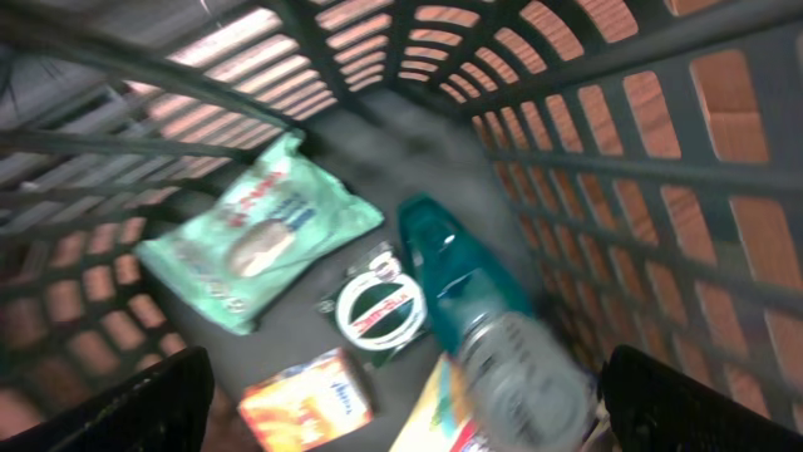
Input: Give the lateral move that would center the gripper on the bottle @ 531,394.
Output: 36 mm right
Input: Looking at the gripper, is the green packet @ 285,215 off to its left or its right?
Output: Left
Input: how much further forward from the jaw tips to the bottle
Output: 9 mm
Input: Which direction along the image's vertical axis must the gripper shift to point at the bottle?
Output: Down
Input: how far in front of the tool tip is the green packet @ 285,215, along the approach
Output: 146 mm
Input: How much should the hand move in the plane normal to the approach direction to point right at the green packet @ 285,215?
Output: 70 mm left and 27 mm down
